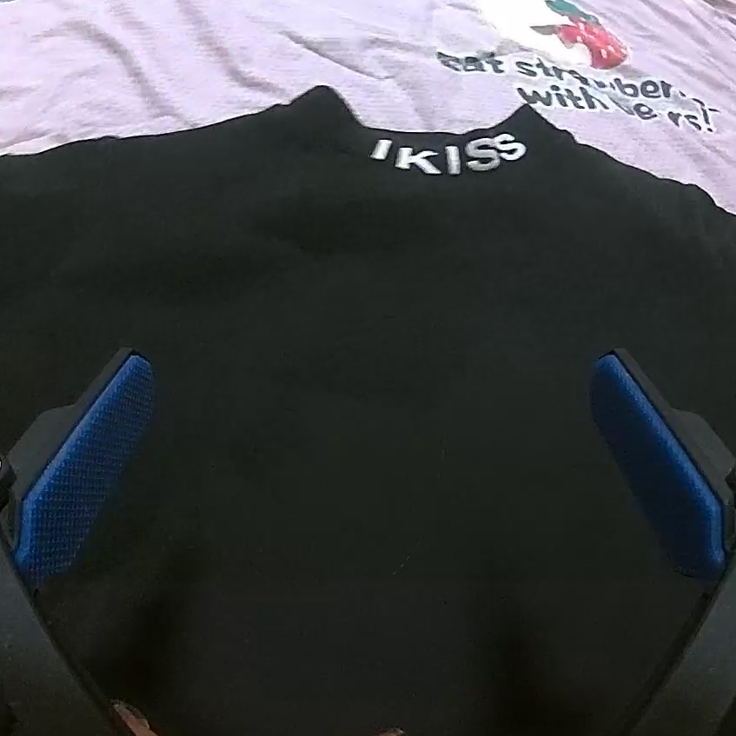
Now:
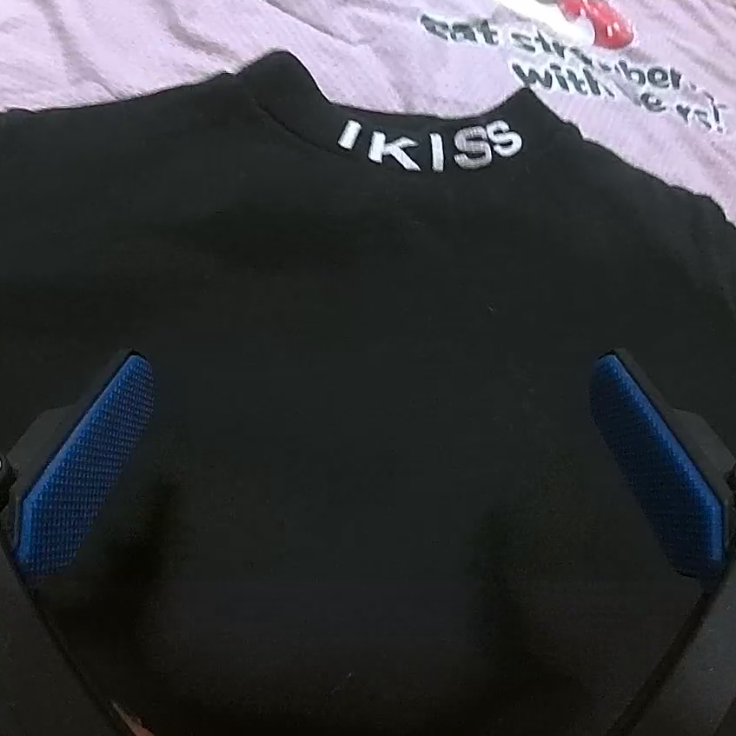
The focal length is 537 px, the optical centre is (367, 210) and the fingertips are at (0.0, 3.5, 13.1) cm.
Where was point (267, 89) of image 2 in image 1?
[311, 115]
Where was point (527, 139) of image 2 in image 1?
[529, 146]
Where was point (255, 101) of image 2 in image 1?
[302, 125]
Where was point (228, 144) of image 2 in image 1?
[284, 159]
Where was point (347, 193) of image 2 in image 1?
[374, 199]
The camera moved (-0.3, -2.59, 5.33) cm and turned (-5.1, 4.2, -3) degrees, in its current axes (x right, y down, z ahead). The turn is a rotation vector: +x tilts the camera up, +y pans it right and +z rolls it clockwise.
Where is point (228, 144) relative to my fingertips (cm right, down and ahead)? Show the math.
Same point in image 1: (284, 159)
Lens distortion: small
Without the rotation = (284, 159) rotated by (5.1, -4.2, 3) degrees = (246, 104)
Shift in y = 104 - 144 = -40 px
Pixels from centre = 104 - 210 = -106 px
Depth = (focal length · move down - pixels from centre · move ahead) / shift = (537 · (-2.59) - (-106) · 5.33) / (-40) = (-1390.83 - (-564.98)) / (-40) = -825.85 / (-40) = 20.6 cm
Right of the camera ≈ -5.5 cm
Down from the camera ≈ -2.6 cm
From the fingertips = (right, down, depth) - fingertips = (-5.5, -2.6, 20.6) - (0.0, 3.5, 13.1) = (-5.5, -6.1, 7.5) cm
If I closed now, would that point be between the fingertips? no
